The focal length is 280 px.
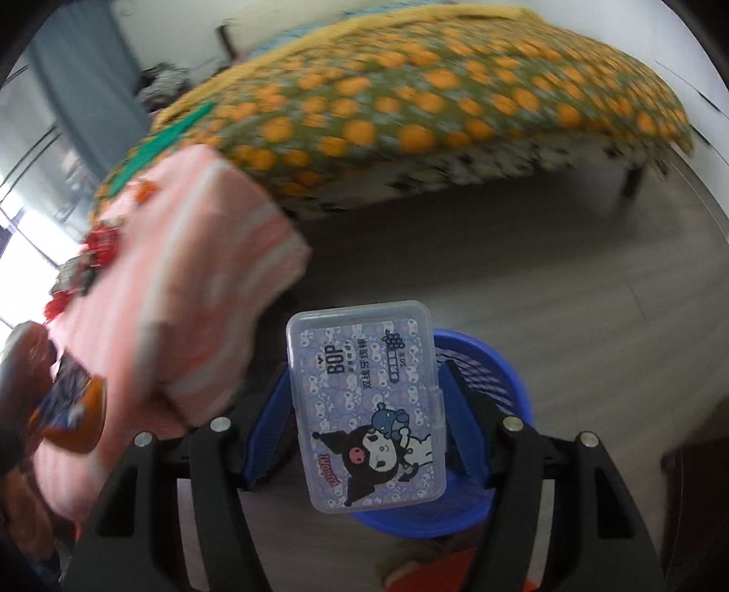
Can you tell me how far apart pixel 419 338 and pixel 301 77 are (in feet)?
1.78

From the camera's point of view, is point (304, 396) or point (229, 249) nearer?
point (304, 396)

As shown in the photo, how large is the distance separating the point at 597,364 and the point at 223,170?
2.548ft

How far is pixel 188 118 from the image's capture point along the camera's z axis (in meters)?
0.57

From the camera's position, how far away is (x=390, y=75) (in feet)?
1.19

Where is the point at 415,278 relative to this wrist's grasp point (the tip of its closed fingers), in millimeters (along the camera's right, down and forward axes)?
(126, -92, 551)

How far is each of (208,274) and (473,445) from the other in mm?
271

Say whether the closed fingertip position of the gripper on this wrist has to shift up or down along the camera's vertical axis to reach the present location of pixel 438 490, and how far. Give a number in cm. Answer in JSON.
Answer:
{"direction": "down", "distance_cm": 4.8}

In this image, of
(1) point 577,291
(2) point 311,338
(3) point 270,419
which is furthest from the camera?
(1) point 577,291

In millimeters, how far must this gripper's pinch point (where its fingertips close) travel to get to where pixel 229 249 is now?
247

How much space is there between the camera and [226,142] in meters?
0.42

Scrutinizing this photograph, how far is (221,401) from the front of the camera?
0.31 metres

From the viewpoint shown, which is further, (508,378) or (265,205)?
(265,205)

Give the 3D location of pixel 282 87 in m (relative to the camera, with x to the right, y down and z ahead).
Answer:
(-0.155, -0.406, 0.402)

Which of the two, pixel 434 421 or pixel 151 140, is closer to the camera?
pixel 434 421

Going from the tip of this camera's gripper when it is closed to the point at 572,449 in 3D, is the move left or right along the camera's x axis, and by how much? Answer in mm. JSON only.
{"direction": "right", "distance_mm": 64}

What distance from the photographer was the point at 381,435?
0.10 m

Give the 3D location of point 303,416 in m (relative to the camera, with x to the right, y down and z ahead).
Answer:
(-0.024, 0.046, 0.104)

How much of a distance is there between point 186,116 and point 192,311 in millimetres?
853

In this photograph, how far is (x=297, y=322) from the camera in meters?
0.11

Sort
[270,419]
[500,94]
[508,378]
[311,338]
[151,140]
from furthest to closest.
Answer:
[151,140]
[500,94]
[508,378]
[311,338]
[270,419]

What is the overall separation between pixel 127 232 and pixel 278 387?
39.6 centimetres

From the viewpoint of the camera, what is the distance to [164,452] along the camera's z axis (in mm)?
61

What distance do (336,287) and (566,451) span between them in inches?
27.18

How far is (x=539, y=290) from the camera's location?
1.875 ft

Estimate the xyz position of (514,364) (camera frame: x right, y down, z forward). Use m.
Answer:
(0.314, 0.133, 0.516)

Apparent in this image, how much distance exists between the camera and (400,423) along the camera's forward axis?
0.10 meters
